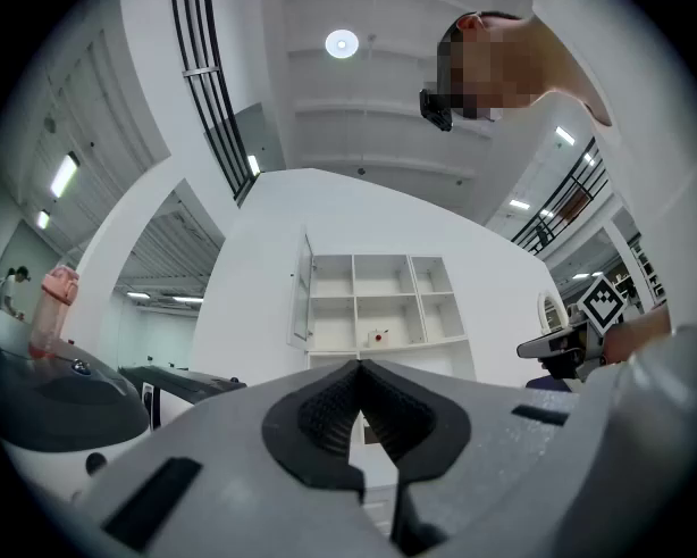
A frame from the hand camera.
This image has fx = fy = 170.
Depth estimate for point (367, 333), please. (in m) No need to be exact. 1.2 meters
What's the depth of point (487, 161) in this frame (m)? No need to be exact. 3.5 meters
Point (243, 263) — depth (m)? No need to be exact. 1.5 meters
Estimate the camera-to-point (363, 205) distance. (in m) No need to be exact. 1.9 meters
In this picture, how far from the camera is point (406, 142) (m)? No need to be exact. 3.6 meters
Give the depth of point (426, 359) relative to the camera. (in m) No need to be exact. 1.1 meters
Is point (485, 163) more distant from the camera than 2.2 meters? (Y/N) Y
